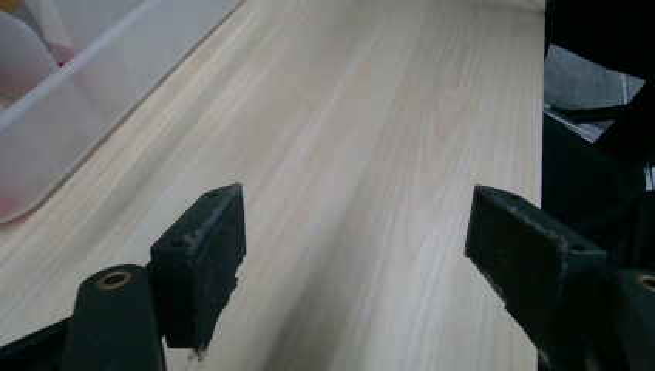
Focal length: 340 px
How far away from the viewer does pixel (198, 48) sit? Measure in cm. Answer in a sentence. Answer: The depth at pixel (198, 48) is 20.4 cm.
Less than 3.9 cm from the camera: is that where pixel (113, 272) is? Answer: nope
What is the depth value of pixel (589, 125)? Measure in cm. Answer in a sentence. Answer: In camera coordinates, pixel (589, 125) has a depth of 124.4 cm.
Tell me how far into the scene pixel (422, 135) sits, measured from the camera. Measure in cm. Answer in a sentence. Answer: In camera coordinates, pixel (422, 135) has a depth of 20.7 cm.
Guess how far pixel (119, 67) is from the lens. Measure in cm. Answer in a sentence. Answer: Seen from the camera, pixel (119, 67) lies at a depth of 14.1 cm.
